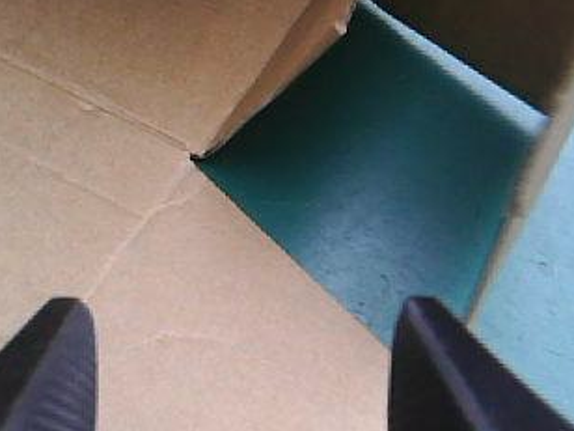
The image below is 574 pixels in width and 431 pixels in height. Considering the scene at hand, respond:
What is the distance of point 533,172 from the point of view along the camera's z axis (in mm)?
309

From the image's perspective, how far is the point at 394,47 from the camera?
1.090 feet

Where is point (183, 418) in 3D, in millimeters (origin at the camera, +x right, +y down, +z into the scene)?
(-28, 55, 257)

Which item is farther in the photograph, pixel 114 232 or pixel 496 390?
pixel 114 232

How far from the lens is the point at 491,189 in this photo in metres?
0.31

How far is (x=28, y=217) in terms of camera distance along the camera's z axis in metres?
0.28

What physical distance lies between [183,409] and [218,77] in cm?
11.6

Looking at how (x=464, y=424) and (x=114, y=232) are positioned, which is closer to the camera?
(x=464, y=424)

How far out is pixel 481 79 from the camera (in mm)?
331

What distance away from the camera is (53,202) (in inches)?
11.20

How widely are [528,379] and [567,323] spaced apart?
0.02m

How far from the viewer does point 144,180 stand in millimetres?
293

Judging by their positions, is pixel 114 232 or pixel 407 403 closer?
pixel 407 403

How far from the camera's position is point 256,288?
279 millimetres

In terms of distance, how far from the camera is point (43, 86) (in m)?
0.31

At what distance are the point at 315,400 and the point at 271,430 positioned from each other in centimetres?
1.5

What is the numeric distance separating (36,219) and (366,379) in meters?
0.11

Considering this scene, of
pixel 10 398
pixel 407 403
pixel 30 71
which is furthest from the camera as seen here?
pixel 30 71

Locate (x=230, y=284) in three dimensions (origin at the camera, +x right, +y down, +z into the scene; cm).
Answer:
(-1.7, 2.1, 27.8)

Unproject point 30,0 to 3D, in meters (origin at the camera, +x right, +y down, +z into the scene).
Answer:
(-0.093, -0.077, 0.324)

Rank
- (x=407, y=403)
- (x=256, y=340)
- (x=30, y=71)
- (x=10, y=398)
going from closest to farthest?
(x=10, y=398) < (x=407, y=403) < (x=256, y=340) < (x=30, y=71)

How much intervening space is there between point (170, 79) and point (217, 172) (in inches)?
1.61

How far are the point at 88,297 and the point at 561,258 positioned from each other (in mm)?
146
